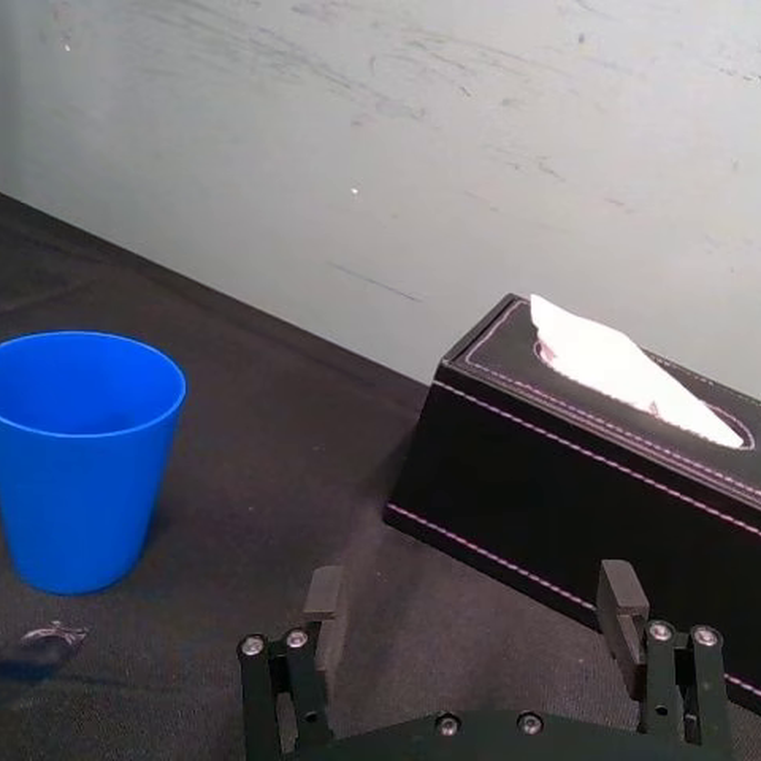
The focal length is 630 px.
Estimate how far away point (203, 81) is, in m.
0.693
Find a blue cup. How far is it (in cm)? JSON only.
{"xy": [75, 408], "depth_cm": 24.1}
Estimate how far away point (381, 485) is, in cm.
33.8
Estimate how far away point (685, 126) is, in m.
0.551
